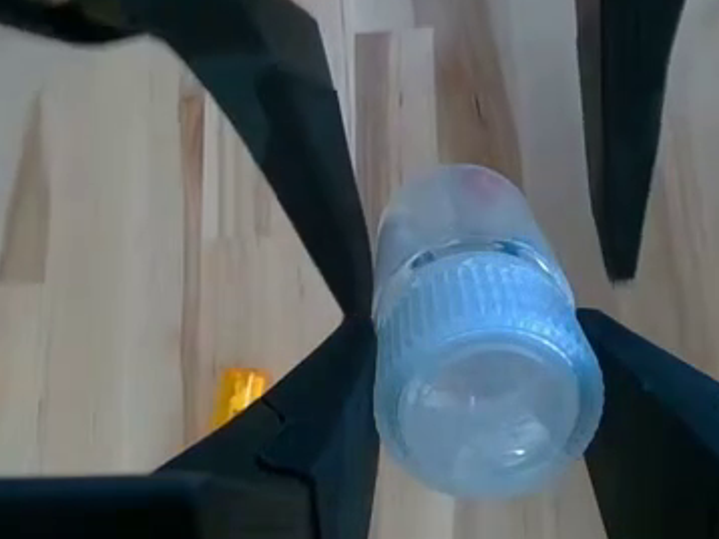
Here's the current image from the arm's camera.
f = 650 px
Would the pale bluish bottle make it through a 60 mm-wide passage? Yes.
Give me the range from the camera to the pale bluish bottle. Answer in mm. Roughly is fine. ~86 mm.
